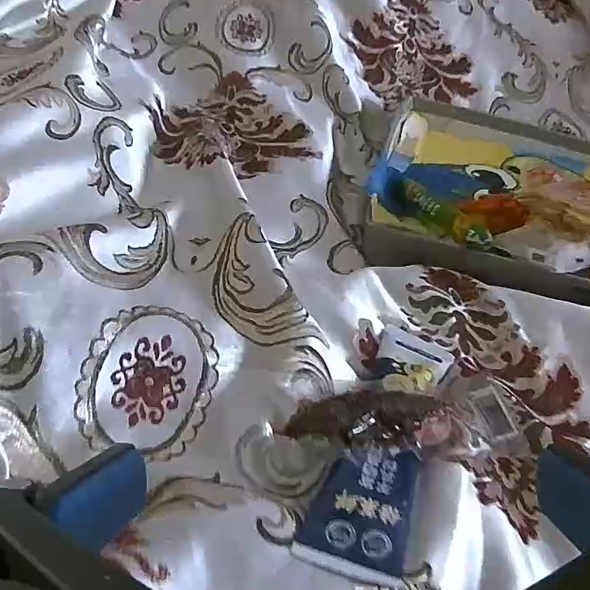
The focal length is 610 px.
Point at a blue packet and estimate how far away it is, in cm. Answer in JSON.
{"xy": [367, 516], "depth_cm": 24.8}
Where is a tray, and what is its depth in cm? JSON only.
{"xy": [570, 289], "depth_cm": 40.8}
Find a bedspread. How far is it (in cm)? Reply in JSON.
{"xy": [10, 198], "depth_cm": 28.8}
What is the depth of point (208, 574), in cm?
20.4
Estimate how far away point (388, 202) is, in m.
0.479
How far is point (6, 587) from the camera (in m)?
0.060
